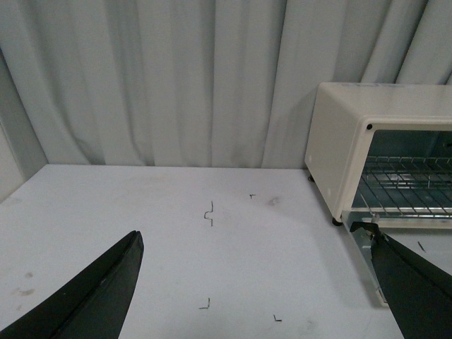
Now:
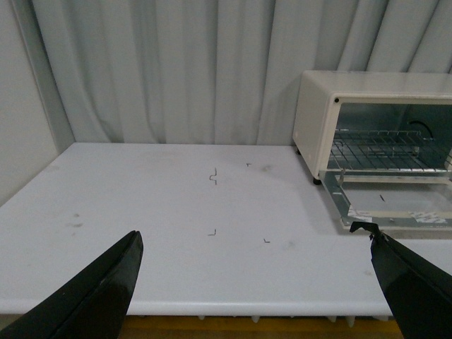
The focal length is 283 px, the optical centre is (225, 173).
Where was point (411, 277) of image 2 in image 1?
on the gripper
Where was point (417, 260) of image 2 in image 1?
on the gripper
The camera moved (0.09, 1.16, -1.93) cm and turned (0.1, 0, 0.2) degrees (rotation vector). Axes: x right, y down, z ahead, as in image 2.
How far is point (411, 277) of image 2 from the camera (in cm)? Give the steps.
In image 1: it moves with the camera, so can't triangulate
Estimated depth ≈ 7.6 cm
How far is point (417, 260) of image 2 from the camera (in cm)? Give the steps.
In image 1: it moves with the camera, so can't triangulate
Estimated depth ≈ 8.2 cm
